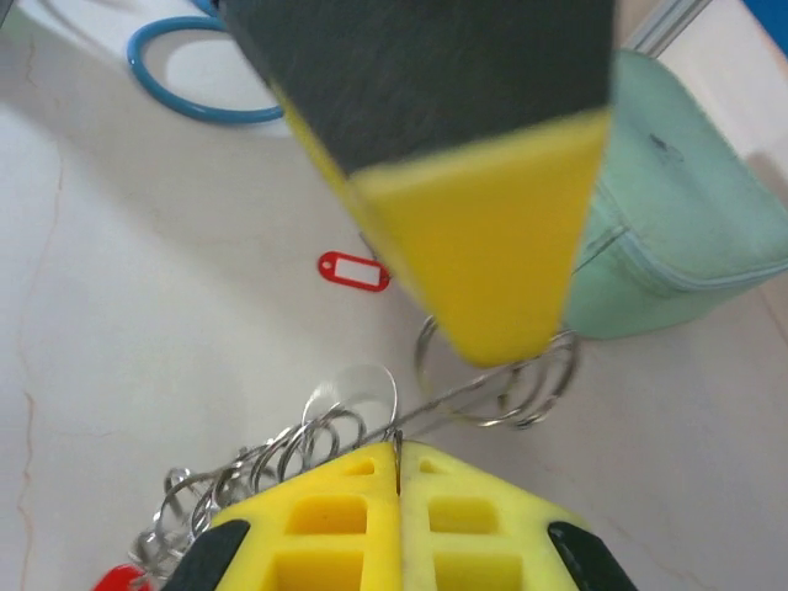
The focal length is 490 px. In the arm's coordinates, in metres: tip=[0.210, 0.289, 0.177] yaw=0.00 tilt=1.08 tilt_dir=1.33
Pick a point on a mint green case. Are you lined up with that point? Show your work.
Mint green case: pixel (688, 223)
Going straight down, the gripper lands at: (251, 541)
Gap right in the picture ≈ 0.265 m
Gap up in the picture ≈ 0.210 m
Picture right, in the arm's axes = (cos(yaw), sin(yaw)) = (cos(0.00), sin(0.00)) = (1.000, 0.000)
Picture up, in the arm's axes = (-sin(yaw), cos(yaw)) = (0.000, 1.000)
Move = gap right × picture right + gap up × picture up = 0.265 × (1.000, 0.000) + 0.210 × (0.000, 1.000) = (0.265, 0.210) m
Goal = tip + move = (0.210, 0.289) + (0.265, 0.210) = (0.475, 0.499) m
Distance to move = √(0.265² + 0.210²) = 0.338 m
Lined up (within 0.02 m)? 0.338 ≥ 0.02, so no
